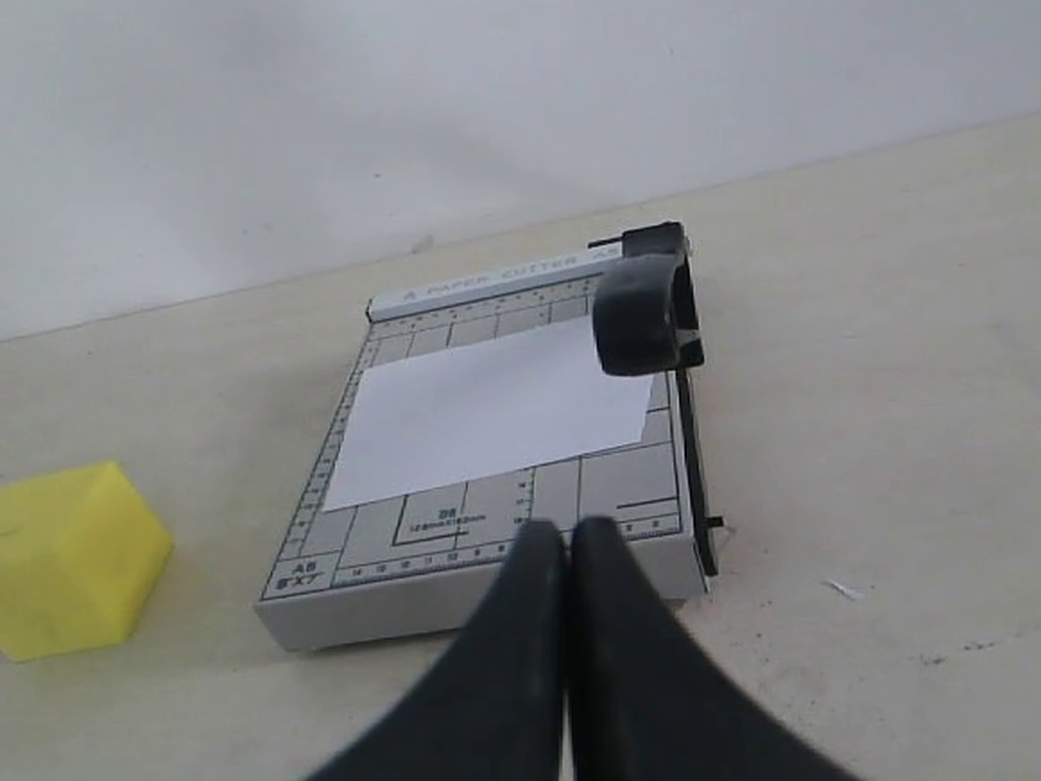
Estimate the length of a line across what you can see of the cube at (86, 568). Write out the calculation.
Real size: about 8.5 cm
Endpoints: (86, 466), (86, 647)
Apparent size = 647 - 466 = 181 px
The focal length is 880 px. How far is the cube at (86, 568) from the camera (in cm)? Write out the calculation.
Depth = focal length * real size / apparent size = 880 * 8.5 / 181 = 41.3 cm
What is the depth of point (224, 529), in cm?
46.8
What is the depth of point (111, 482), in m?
0.429
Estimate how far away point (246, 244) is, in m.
0.683
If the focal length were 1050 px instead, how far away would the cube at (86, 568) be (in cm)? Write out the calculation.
Depth = focal length * real size / apparent size = 1050 * 8.5 / 181 = 49.3 cm
